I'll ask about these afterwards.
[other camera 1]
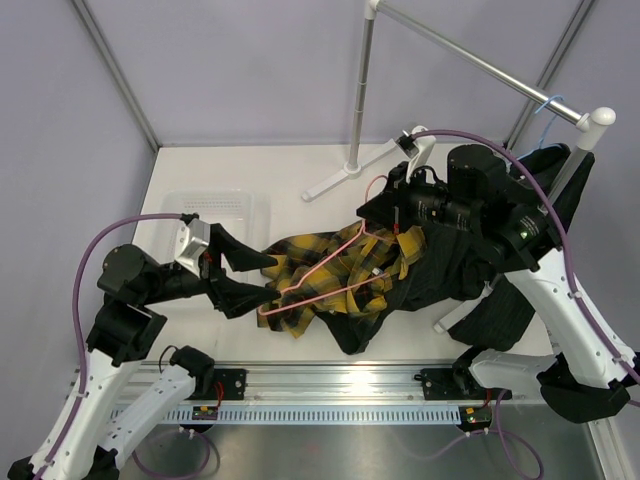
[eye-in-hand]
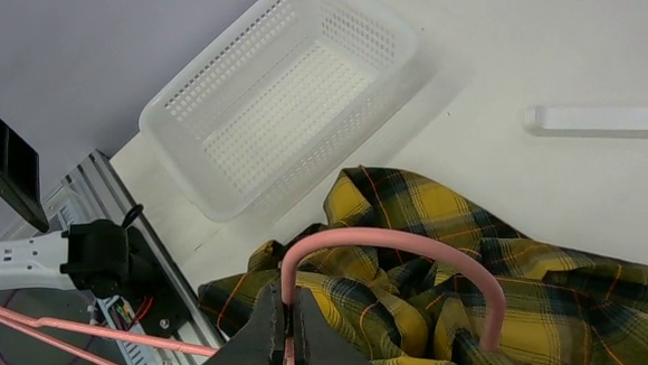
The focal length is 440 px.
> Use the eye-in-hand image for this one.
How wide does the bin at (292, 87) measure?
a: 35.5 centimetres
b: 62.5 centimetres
a
